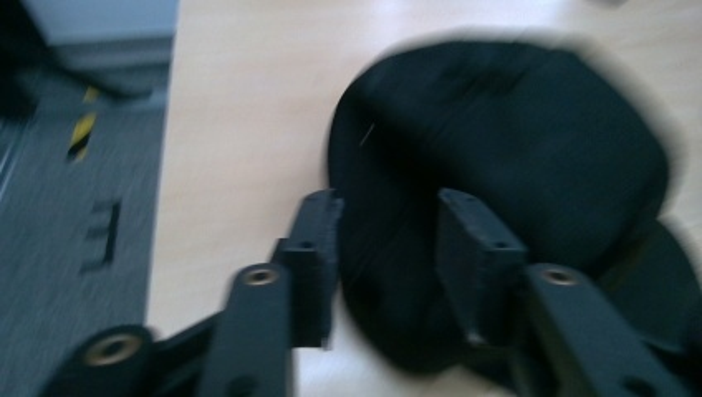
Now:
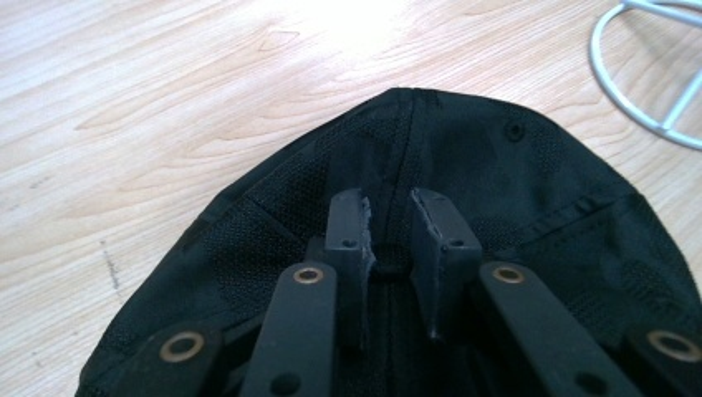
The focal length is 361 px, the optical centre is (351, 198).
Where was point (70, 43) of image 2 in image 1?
[343, 24]
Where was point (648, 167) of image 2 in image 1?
out of view
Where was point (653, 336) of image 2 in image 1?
on the gripper
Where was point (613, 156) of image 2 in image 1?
out of view
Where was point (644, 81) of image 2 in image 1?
out of view
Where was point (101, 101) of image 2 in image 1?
[358, 53]
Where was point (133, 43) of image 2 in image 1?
[380, 32]
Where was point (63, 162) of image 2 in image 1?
[332, 74]
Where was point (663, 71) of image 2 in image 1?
out of view
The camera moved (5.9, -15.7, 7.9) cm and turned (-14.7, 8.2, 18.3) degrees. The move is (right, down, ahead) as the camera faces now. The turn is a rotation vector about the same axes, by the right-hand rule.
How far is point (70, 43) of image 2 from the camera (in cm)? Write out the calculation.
Same point in image 1: (343, 24)
Lens distortion: small
Without the rotation = (343, 24) rotated by (14.7, -8.2, -18.3) degrees = (202, -91)
Disparity in y = -91 - 43 = -134 px
Pixels from centre = -91 - 198 = -289 px
Depth = (focal length × move down - pixels from centre × move ahead) / disparity = (361 × (-15.7) - (-289) × 7.9) / (-134) = (-5667.7 - (-2283.1)) / (-134) = -3384.6 / (-134) = 25.3 cm
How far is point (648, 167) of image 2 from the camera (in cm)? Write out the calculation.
Same point in image 1: out of view, so can't triangulate
Depth by eye ≈ 21.8 cm
